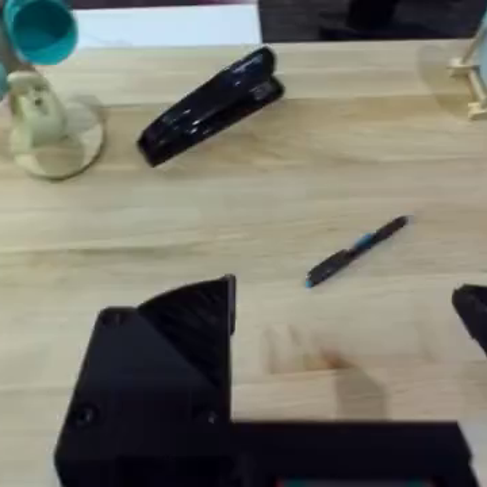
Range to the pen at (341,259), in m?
0.499 meters

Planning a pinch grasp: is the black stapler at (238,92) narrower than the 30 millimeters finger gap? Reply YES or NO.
NO

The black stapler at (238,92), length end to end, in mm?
166 millimeters

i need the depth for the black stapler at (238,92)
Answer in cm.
53.7 centimeters

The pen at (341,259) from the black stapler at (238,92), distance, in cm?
21.2 centimeters

